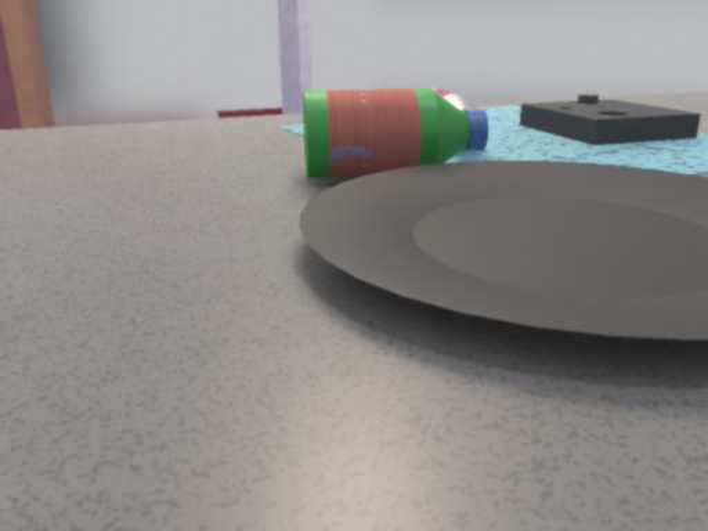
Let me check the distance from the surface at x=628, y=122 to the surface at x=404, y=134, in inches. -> 10.3
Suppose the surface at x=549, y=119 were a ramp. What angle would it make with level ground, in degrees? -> 90
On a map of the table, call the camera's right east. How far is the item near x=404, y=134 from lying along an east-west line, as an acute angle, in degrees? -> 7
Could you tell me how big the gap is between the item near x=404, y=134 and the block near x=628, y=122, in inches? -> 5.9
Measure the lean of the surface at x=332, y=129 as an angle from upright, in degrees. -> 15
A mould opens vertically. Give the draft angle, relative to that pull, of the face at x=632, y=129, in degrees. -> 0
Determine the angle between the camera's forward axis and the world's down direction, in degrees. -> 69
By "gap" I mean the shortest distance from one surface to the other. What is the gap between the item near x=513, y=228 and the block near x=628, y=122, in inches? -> 6.2
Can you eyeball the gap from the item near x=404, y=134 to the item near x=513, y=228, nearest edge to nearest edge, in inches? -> 0.4
